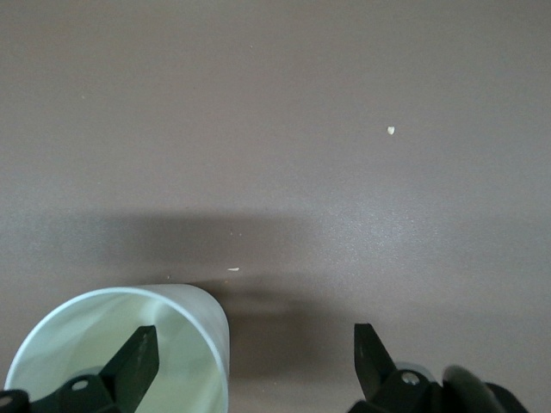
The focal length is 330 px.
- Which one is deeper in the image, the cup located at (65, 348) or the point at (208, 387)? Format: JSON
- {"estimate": "point at (208, 387)"}
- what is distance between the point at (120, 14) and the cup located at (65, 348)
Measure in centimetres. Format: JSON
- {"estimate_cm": 19.5}
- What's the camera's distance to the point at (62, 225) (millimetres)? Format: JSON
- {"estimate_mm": 197}
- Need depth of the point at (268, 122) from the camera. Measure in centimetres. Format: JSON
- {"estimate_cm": 20.2}
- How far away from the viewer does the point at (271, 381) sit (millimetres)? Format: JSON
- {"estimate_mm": 188}
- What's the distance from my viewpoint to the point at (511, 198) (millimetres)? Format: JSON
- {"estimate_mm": 196}
